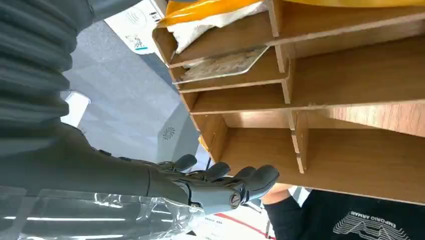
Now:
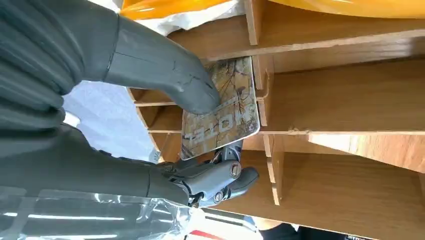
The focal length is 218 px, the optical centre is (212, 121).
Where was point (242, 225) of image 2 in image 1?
[248, 205]
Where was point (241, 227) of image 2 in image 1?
[246, 208]
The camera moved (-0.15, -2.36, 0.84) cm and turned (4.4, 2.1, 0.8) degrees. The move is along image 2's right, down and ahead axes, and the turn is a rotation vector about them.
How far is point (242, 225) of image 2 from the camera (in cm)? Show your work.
Same point in image 1: (248, 205)
Lens distortion: small
Corrected for the turn = (248, 205) rotated by (-4.4, -2.1, -0.8) degrees = (242, 224)
Shift in y = 224 - 225 = -1 px, too small to triangulate
Estimated depth: about 545.2 cm
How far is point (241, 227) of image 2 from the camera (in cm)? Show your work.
Same point in image 1: (246, 208)
Lens distortion: small
Corrected for the turn = (246, 208) rotated by (-4.4, -2.1, -0.8) degrees = (240, 227)
Shift in x = 240 - 241 = -1 px, too small to triangulate
Estimated depth: about 542.4 cm
